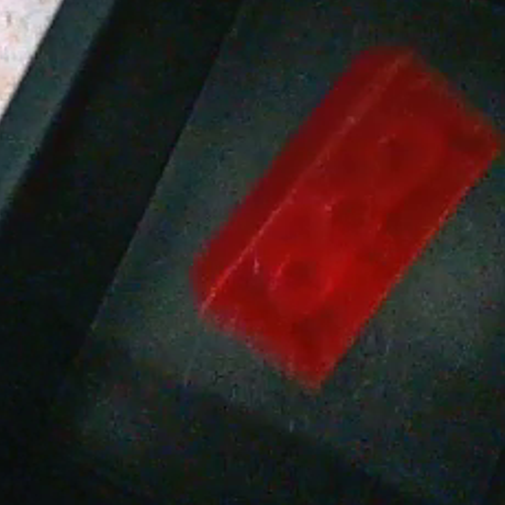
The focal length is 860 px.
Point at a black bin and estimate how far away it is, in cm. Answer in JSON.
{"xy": [47, 192], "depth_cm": 15.0}
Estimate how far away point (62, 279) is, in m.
0.176
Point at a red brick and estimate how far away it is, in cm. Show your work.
Location: (343, 214)
Endpoints: (277, 158), (412, 264)
Apparent size = sqrt((412 - 277)^2 + (264 - 158)^2) = 172 px
Real size ≈ 3.7 cm
Distance = focal length * real size / apparent size = 860 * 3.7 / 172 = 18.5 cm
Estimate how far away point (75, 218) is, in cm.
16.8
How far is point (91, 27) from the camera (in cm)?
14.3
